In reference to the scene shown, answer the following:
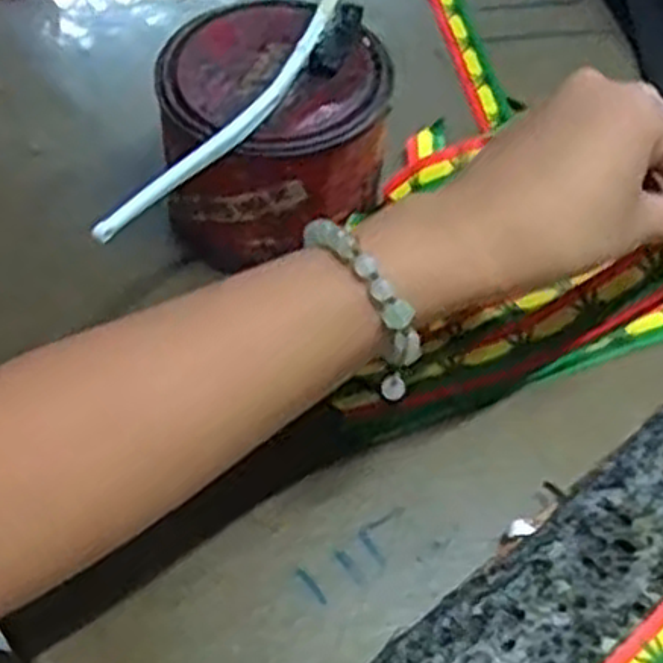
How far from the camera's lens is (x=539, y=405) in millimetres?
452

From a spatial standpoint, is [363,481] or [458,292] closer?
[458,292]

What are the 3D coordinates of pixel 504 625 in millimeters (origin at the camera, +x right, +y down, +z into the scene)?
(64, 110, 382)

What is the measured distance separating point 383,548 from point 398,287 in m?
0.125

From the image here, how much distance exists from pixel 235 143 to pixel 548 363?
16.8cm

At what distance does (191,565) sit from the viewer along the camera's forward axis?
1.317ft

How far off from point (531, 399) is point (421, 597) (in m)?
0.106

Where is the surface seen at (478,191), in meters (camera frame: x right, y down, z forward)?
(0.051, -0.049, 0.364)

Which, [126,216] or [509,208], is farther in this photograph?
[126,216]

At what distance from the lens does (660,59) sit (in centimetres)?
59.0

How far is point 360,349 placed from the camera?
0.345 meters

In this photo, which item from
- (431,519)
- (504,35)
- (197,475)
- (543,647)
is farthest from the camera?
(504,35)

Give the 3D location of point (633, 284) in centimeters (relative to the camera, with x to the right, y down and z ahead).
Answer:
(12.8, -2.0, 44.4)

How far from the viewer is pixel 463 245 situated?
1.130 ft

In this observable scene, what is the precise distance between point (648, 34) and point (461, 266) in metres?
0.322

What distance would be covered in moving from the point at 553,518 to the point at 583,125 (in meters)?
0.154

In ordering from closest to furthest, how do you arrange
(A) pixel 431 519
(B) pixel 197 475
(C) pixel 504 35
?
1. (B) pixel 197 475
2. (A) pixel 431 519
3. (C) pixel 504 35

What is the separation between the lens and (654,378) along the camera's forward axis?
1.512 ft

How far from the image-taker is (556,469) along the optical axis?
17.04 inches

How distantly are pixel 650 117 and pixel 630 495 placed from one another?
0.494ft

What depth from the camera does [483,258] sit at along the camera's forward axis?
13.62 inches

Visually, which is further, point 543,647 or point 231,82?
point 231,82

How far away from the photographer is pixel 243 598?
0.392m
